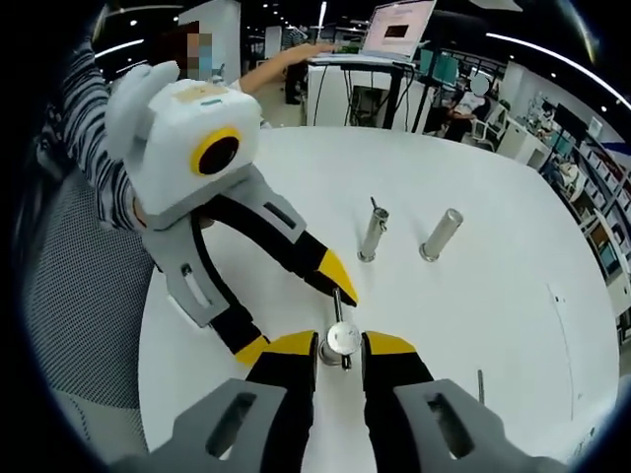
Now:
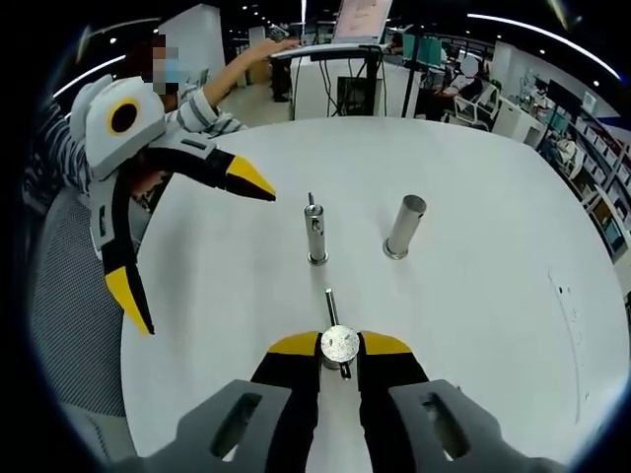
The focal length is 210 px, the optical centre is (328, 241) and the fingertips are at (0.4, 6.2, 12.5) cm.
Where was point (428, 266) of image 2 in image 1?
[454, 270]
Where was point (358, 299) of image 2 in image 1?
[397, 294]
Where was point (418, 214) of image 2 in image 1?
[456, 225]
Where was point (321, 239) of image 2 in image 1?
[377, 239]
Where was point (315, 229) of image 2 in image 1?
[382, 228]
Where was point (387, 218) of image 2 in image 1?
[422, 226]
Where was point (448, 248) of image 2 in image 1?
[470, 257]
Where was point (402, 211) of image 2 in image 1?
[443, 221]
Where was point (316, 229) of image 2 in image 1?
[384, 228]
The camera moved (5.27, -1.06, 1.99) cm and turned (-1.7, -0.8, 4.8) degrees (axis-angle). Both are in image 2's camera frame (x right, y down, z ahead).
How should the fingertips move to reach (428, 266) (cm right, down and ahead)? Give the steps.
In image 1: (454, 270)
Lens distortion: too large to triangulate
Estimated depth ≈ 19.0 cm
Right of the camera ≈ 9.9 cm
Down from the camera ≈ 2.5 cm
From the fingertips = (right, down, depth) − fingertips = (9.9, 2.5, 19.0) − (0.4, 6.2, 12.5) = (9.5, -3.7, 6.5) cm
Between the fingers? no
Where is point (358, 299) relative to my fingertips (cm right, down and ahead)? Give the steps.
In image 1: (397, 294)
Lens distortion: too large to triangulate
Estimated depth ≈ 17.3 cm
Right of the camera ≈ 2.6 cm
Down from the camera ≈ 4.9 cm
From the fingertips = (right, down, depth) − fingertips = (2.6, 4.9, 17.3) − (0.4, 6.2, 12.5) = (2.2, -1.3, 4.8) cm
Between the fingers? no
